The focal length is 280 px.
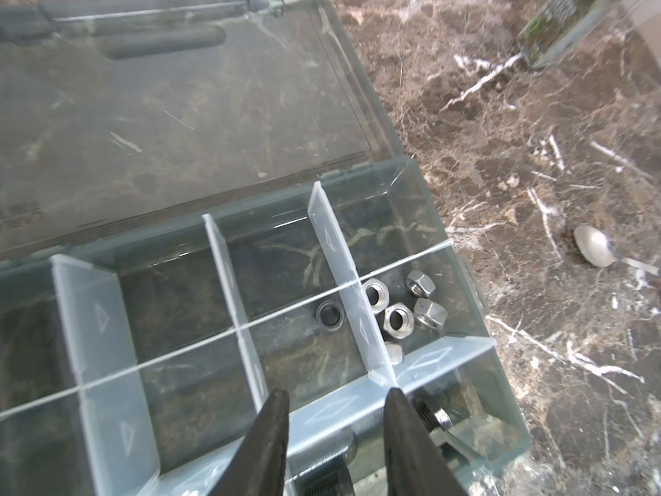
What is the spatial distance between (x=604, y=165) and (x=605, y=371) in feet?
0.676

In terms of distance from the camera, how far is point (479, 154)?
0.275m

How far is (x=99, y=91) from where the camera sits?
22.3 cm

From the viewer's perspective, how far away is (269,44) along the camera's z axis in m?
0.260

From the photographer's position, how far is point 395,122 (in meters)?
0.266

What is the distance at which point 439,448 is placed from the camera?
19.2 cm

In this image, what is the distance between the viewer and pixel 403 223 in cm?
24.0

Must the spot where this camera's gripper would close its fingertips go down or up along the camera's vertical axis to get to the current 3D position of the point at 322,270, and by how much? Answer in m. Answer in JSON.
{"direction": "up", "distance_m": 0.034}

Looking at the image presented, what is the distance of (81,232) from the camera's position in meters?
0.199

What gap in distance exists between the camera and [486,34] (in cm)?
31.3

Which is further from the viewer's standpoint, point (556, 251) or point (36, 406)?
point (556, 251)

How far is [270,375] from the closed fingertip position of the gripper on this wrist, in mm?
118

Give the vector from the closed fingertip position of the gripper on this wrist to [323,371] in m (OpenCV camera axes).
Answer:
(-0.006, 0.034, 0.112)

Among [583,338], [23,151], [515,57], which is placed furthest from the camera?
[515,57]

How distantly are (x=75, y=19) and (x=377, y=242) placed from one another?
11.78 inches

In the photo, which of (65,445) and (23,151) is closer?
(65,445)

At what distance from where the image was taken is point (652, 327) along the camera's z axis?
26.7 centimetres

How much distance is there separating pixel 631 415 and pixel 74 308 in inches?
16.77

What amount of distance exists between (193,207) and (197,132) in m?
0.061

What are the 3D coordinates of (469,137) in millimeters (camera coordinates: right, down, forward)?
(140, -104, 278)

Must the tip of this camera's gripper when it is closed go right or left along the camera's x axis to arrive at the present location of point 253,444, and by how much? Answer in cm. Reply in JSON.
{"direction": "left", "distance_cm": 2.0}

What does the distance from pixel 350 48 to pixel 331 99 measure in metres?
0.046

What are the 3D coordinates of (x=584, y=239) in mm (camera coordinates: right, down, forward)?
(242, -7, 260)

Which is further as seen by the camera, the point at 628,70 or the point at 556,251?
the point at 628,70

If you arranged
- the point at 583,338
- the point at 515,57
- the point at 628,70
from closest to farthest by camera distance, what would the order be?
1. the point at 583,338
2. the point at 515,57
3. the point at 628,70

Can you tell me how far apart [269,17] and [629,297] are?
1.427 feet

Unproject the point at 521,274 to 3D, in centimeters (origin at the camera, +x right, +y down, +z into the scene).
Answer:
(17.7, 2.3, 25.4)
